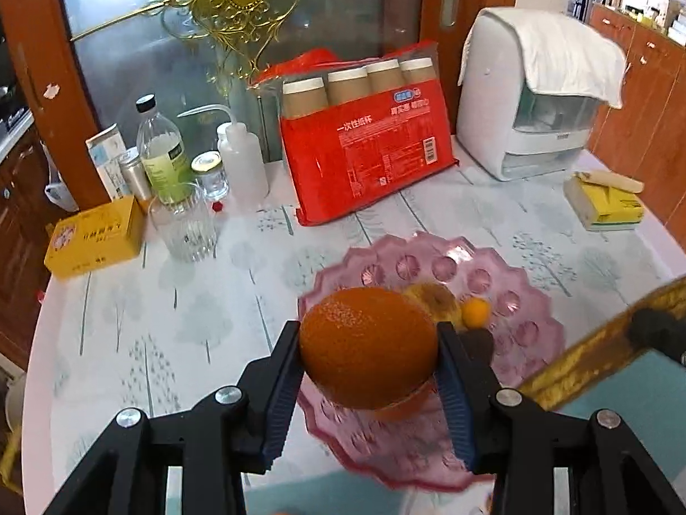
Query: How wide is the large orange at 366,340 from the gripper's point of view? Measure in cm. Use a full sentence.
Result: In reality, the large orange at 366,340 is 4.2 cm wide.
Query: Could you figure out which of the yellow box at 101,236 and the large orange at 366,340 is farther away? Use a full sentence.
Result: Given the yellow box at 101,236 and the large orange at 366,340, the farther one from the lens is the yellow box.
